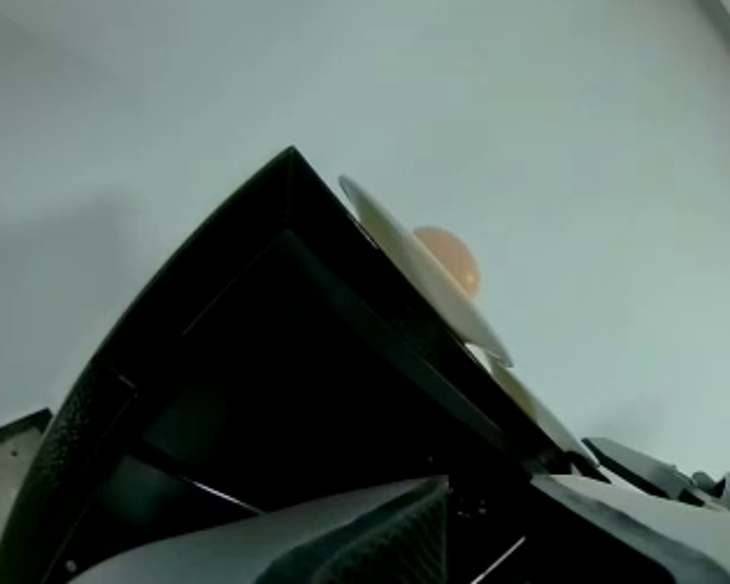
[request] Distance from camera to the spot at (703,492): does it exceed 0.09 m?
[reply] yep
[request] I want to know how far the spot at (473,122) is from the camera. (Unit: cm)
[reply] 82.7 cm
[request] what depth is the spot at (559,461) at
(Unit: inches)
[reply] 10.2 in
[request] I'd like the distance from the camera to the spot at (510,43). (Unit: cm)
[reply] 80.4 cm
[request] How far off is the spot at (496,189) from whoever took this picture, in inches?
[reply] 33.0 in
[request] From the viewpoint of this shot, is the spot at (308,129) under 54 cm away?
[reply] nope
